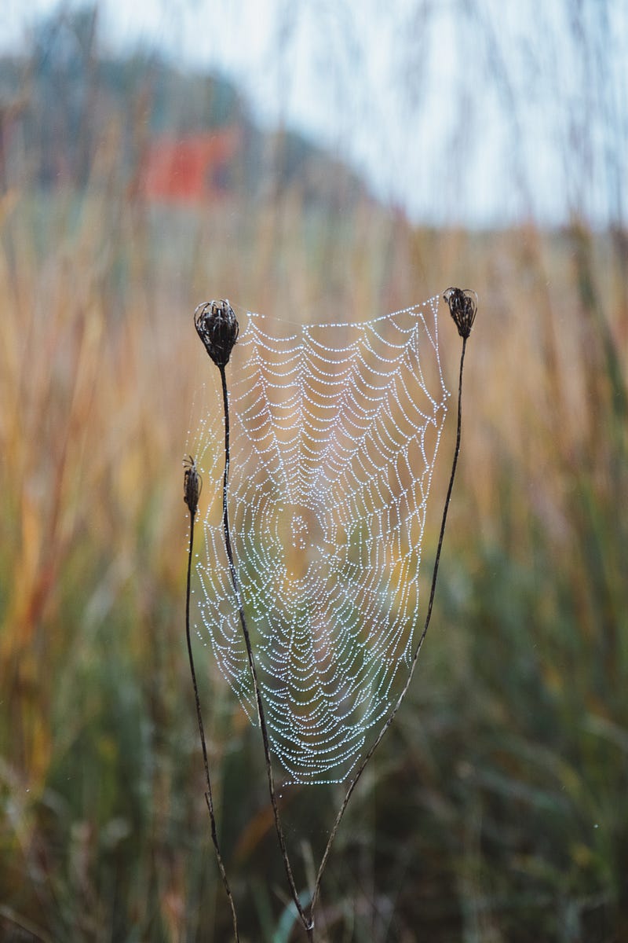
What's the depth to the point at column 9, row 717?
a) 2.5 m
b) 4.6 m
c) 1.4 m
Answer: c
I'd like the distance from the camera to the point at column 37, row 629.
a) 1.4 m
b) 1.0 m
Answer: a
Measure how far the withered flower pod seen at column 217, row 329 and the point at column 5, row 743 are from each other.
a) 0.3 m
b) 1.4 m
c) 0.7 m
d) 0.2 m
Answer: c
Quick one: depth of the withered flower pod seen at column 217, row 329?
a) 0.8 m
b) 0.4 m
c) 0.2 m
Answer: a
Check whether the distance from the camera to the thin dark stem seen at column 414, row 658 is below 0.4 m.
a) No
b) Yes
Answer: a
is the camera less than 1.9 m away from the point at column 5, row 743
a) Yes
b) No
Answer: a
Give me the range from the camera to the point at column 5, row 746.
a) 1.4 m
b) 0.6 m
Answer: a
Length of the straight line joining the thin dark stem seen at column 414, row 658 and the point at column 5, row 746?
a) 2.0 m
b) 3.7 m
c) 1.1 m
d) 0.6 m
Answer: d
